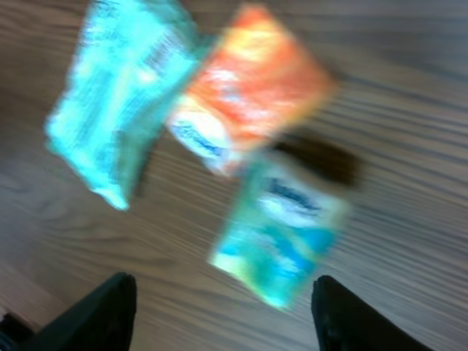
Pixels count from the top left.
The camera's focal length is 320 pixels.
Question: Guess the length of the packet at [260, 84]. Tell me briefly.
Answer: In real life, the packet at [260, 84] is about 75 millimetres long.

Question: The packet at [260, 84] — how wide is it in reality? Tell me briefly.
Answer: The true width of the packet at [260, 84] is 49 millimetres.

